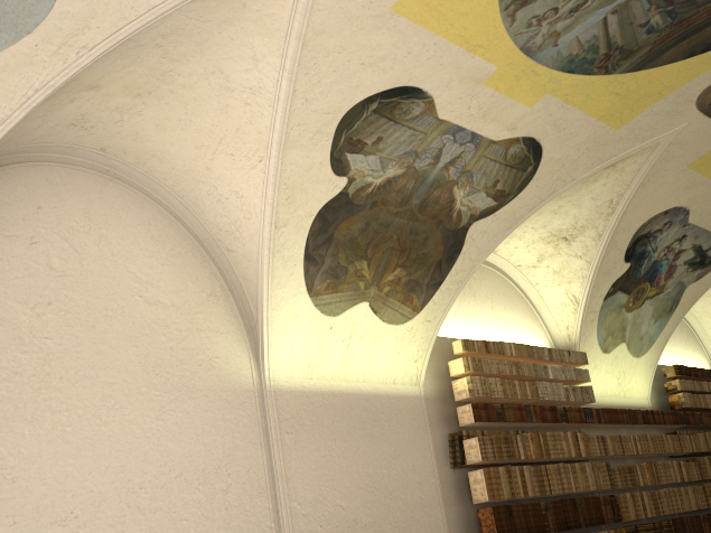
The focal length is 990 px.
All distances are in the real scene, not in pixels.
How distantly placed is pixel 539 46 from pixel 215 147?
402 centimetres

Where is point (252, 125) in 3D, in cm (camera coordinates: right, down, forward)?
(-113, -154, 1098)

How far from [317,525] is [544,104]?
241 inches

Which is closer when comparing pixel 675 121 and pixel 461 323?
pixel 675 121

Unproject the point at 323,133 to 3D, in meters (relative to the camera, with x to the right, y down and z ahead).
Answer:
(-0.37, -1.51, 11.37)

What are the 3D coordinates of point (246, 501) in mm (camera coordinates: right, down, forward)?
(-1239, 2685, 11429)

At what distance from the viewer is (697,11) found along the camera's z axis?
11.9m

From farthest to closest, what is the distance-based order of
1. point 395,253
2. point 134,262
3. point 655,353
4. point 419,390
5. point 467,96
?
point 655,353, point 419,390, point 395,253, point 467,96, point 134,262

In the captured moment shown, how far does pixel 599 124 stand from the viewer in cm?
1395

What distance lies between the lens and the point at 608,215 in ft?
54.1

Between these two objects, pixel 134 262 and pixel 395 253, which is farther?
pixel 395 253

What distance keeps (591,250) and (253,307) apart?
7233mm

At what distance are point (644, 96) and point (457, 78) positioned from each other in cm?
342

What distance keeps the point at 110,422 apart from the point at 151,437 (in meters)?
0.53

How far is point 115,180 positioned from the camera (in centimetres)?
1146

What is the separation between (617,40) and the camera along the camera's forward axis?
480 inches

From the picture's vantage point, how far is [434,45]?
11098 millimetres

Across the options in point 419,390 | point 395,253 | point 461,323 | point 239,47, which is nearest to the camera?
point 239,47

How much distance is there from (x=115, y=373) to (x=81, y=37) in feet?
11.8

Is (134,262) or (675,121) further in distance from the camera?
(675,121)

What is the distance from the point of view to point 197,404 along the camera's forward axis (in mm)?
11340

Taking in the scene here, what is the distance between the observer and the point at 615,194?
1611 cm

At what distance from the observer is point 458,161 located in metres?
13.1
